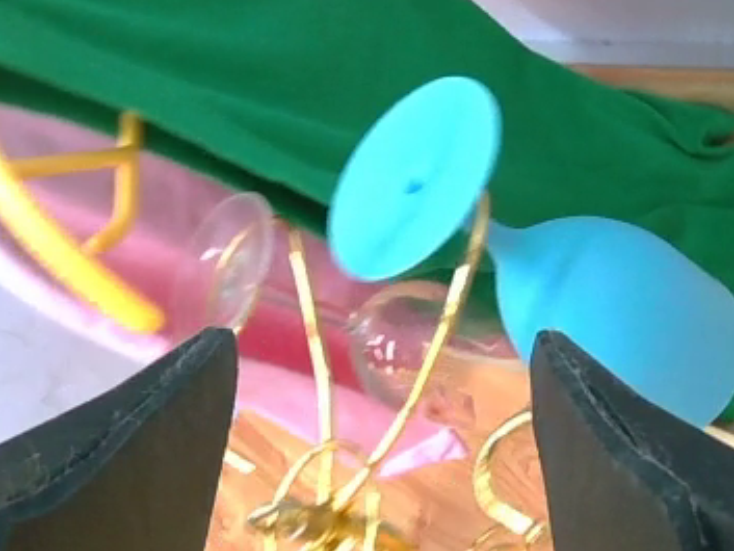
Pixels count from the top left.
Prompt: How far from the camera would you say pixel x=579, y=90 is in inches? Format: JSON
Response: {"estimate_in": 22.3}

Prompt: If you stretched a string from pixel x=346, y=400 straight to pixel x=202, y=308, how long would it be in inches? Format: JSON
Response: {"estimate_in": 4.3}

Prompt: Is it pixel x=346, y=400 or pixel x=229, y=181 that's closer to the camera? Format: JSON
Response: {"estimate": "pixel x=229, y=181"}

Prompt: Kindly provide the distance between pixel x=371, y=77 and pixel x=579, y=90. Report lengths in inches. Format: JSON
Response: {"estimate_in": 7.5}

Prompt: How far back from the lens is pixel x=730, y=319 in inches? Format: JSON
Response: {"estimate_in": 12.8}

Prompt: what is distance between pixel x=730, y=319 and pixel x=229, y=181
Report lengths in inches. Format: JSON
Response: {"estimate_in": 8.5}

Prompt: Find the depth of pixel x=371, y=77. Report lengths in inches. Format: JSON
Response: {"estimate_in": 17.7}

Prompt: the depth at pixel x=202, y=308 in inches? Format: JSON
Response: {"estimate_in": 13.5}

